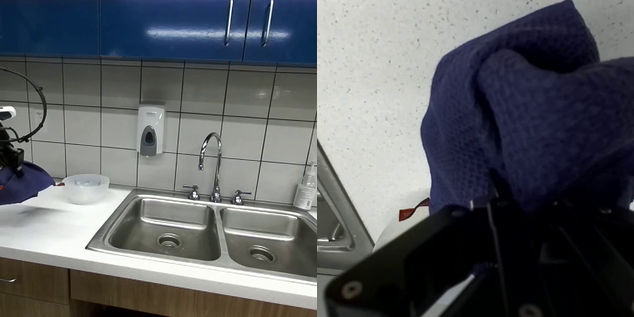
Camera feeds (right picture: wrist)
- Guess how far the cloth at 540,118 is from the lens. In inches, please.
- 4.5 inches.
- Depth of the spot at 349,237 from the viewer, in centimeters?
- 54.1 centimeters.
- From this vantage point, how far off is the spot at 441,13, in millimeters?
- 278 millimeters.
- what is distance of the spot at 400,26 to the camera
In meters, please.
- 0.289 meters.
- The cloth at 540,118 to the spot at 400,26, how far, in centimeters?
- 22.5 centimeters.
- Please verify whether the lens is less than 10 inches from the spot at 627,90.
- Yes.
